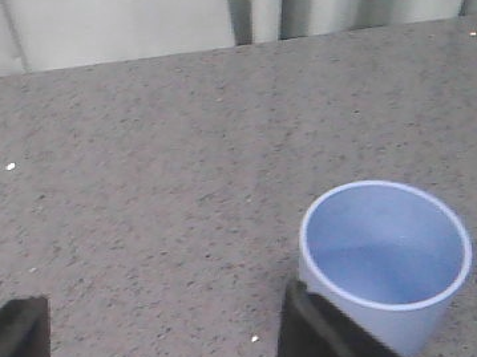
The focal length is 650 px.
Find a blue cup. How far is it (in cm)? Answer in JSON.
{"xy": [384, 262], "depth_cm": 38.1}
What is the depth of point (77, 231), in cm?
47.2
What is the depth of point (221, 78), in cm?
58.0
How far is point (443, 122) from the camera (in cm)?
52.1
